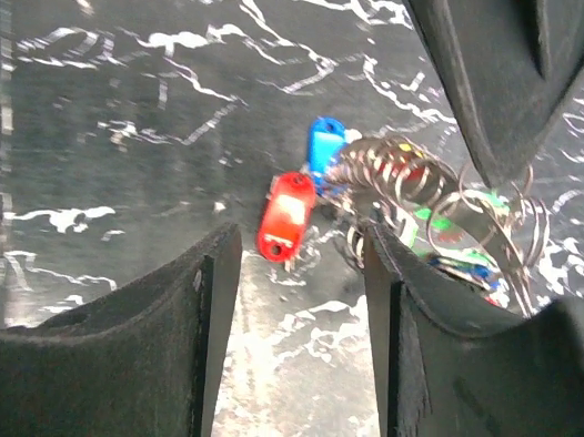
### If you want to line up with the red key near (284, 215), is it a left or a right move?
left

